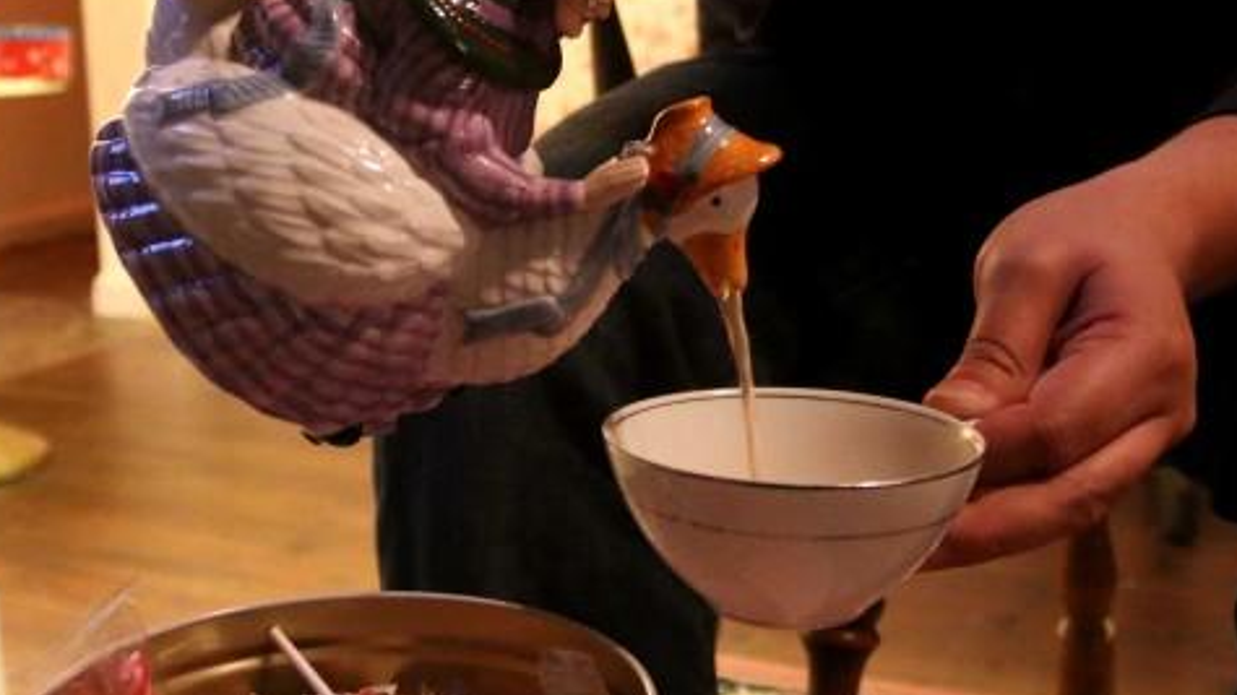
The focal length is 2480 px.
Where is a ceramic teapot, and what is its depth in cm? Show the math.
Location: (399, 154)
Opposite edges: (123, 264), (707, 102)
Apparent span = √((707 − 123)² + (264 − 102)²) = 606 px
Actual span ≈ 19.3 cm
Depth = focal length × actual span ÷ apparent span = 2480 × 19.3 ÷ 606 = 79.0 cm
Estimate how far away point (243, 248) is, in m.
0.768
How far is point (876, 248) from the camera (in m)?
1.192
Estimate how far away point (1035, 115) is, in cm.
117.6
